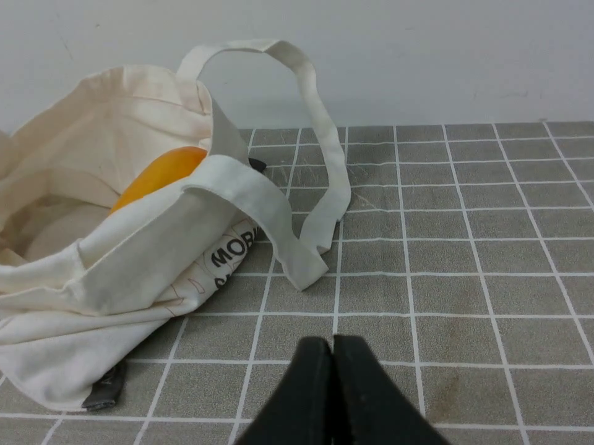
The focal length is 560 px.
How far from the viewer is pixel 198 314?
1.224 ft

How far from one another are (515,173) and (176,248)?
1.006 ft

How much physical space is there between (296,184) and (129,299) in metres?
0.216

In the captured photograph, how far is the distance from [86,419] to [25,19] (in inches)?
16.73

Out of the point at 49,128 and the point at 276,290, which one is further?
the point at 49,128

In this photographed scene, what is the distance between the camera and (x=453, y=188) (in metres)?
0.476

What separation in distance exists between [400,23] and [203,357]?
0.357 m

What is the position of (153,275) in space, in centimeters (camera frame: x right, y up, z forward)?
(-8.5, -3.1, 33.4)

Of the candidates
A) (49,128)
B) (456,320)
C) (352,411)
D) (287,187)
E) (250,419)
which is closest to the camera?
(352,411)

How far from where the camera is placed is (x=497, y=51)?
529 millimetres

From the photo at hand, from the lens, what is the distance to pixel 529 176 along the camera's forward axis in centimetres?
48.1

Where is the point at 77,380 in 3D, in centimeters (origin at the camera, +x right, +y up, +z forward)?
(-12.2, -8.8, 31.6)

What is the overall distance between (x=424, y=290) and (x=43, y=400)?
239 mm

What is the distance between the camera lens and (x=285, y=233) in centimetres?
34.1

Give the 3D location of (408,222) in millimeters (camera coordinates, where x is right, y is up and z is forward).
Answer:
(88, 0, 441)

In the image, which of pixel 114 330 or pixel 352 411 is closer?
pixel 352 411

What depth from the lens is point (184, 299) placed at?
13.70 inches

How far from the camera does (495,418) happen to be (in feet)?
0.949

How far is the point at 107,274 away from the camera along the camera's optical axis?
31.5 centimetres

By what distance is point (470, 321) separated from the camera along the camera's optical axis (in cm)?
34.7

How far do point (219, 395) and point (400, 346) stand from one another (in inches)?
4.31

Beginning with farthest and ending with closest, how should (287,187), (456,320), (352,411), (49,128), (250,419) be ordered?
1. (287,187)
2. (49,128)
3. (456,320)
4. (250,419)
5. (352,411)
